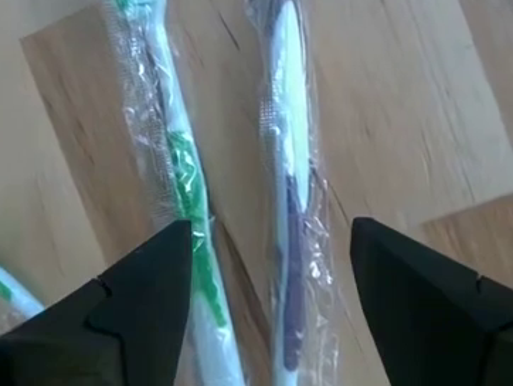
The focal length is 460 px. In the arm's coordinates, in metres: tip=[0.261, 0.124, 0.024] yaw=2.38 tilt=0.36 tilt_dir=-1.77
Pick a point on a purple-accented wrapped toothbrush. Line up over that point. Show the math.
Purple-accented wrapped toothbrush: pixel (286, 185)
Going straight down, the gripper lands at: (289, 213)
Gap right in the picture ≈ -0.001 m
Gap up in the picture ≈ 0.009 m
Picture right, in the arm's axes = (cos(yaw), sin(yaw)) = (cos(2.38), sin(2.38)) = (-0.724, 0.690)
Picture up, in the arm's axes = (-sin(yaw), cos(yaw)) = (-0.690, -0.724)
Move = gap right × picture right + gap up × picture up = -0.001 × (-0.724, 0.690) + 0.009 × (-0.690, -0.724) = (-0.005, -0.007) m
Target = tip + move = (0.261, 0.124) + (-0.005, -0.007) = (0.256, 0.117) m
Distance to move = √((-0.005)² + (-0.007)²) = 0.009 m
Lined up to begin with (within 0.02 m)? 0.009 < 0.02, so yes
